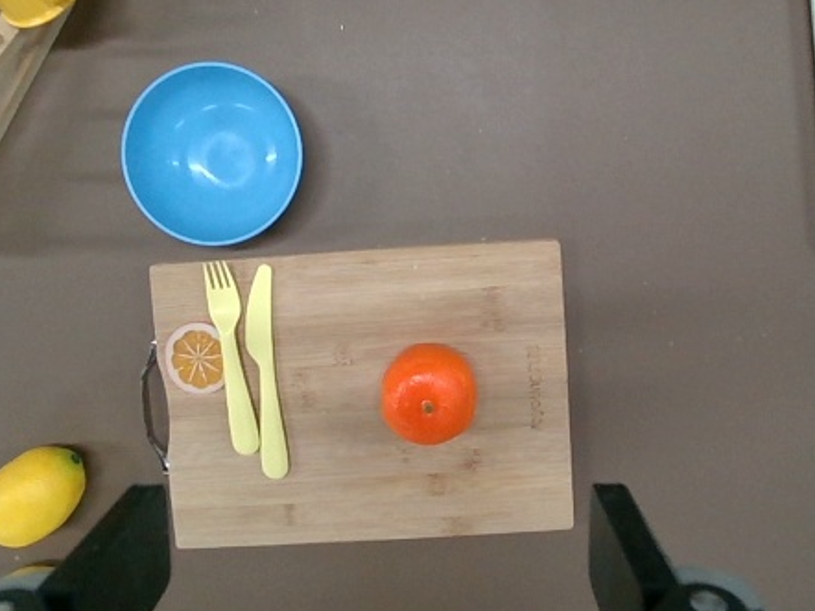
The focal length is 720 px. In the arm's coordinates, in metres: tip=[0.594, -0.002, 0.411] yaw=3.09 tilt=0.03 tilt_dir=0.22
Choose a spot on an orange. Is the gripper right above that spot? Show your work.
Orange: pixel (430, 388)
Where the gripper would land: (430, 258)
Gap right in the picture ≈ 0.000 m
Gap up in the picture ≈ -0.086 m
Picture right, in the arm's axes = (cos(yaw), sin(yaw)) = (cos(3.09), sin(3.09)) = (-0.999, 0.052)
Picture up, in the arm's axes = (-sin(yaw), cos(yaw)) = (-0.052, -0.999)
Move = gap right · picture right + gap up · picture up = 0.000 · (-0.999, 0.052) + (-0.086) · (-0.052, -0.999) = (0.004, 0.086) m
Target = tip + move = (0.594, -0.002) + (0.004, 0.086) = (0.598, 0.084) m
Distance to move = √(0.004² + 0.086²) = 0.086 m
Lined up (within 0.02 m)? 0.086 ≥ 0.02, so no
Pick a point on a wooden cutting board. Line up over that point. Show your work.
Wooden cutting board: pixel (349, 309)
Where the gripper would land: (430, 258)
Gap right in the picture ≈ -0.065 m
Gap up in the picture ≈ -0.039 m
Picture right, in the arm's axes = (cos(yaw), sin(yaw)) = (cos(3.09), sin(3.09)) = (-0.999, 0.052)
Picture up, in the arm's axes = (-sin(yaw), cos(yaw)) = (-0.052, -0.999)
Move = gap right · picture right + gap up · picture up = -0.065 · (-0.999, 0.052) + (-0.039) · (-0.052, -0.999) = (0.067, 0.036) m
Target = tip + move = (0.594, -0.002) + (0.067, 0.036) = (0.661, 0.034) m
Distance to move = √(0.067² + 0.036²) = 0.076 m
Lined up before the move (within 0.02 m)? 0.076 ≥ 0.02, so no
